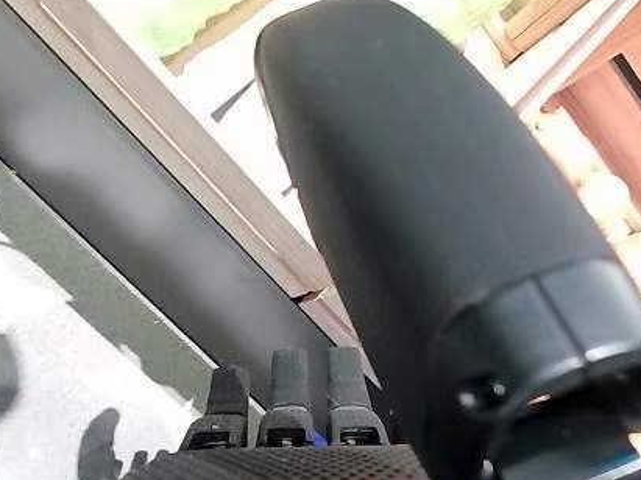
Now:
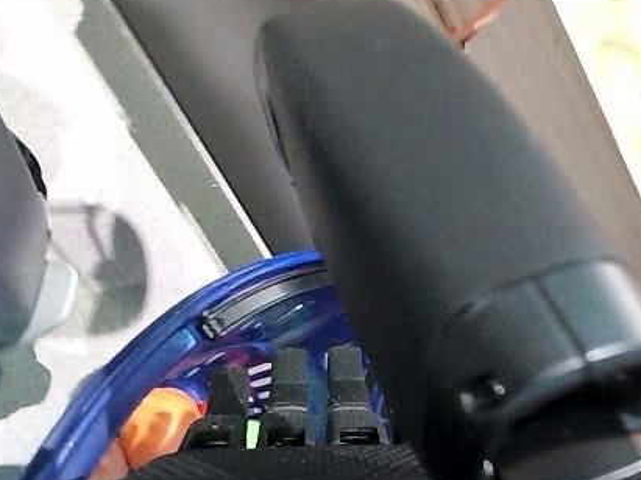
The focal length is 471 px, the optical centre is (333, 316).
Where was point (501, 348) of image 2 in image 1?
on the gripper
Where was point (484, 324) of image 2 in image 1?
on the gripper
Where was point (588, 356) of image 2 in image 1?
on the gripper
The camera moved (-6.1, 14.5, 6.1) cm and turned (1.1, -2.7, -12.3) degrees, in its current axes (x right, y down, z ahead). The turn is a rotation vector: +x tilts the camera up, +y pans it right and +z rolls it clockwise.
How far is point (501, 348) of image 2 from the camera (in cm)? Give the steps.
Same point in image 1: it moves with the camera, so can't triangulate
Estimated depth ~ 5.2 cm
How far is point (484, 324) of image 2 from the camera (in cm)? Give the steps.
Same point in image 1: it moves with the camera, so can't triangulate
Estimated depth ~ 5.3 cm
